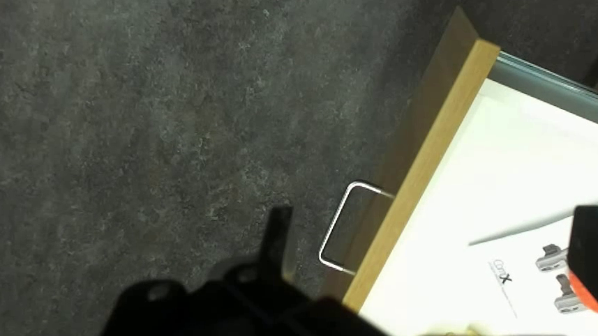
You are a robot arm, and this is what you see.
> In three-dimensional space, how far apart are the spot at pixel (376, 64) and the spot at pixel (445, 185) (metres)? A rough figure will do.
0.7
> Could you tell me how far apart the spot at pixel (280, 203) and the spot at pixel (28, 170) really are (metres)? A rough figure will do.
0.8
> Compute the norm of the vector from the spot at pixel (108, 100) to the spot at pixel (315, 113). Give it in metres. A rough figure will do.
0.6
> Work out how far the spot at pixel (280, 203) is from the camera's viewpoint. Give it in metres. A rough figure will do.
1.4
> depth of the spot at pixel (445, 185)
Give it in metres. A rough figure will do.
0.5
